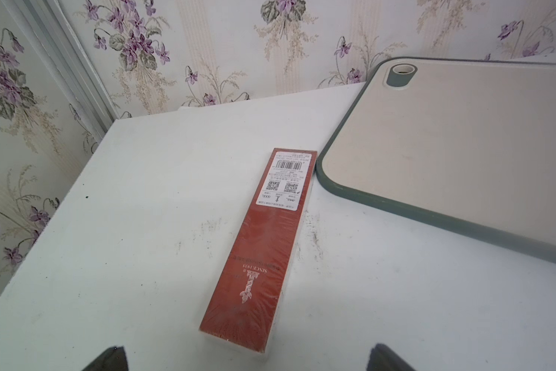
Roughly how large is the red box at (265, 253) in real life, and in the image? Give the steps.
Real span ≈ 19.0 cm
Edges: (231, 342), (306, 150)
Span in pixels = √((306 - 231)² + (342 - 150)²) = 206 px
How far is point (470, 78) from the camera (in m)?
0.326
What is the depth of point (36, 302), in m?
0.226
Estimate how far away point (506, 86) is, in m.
0.300
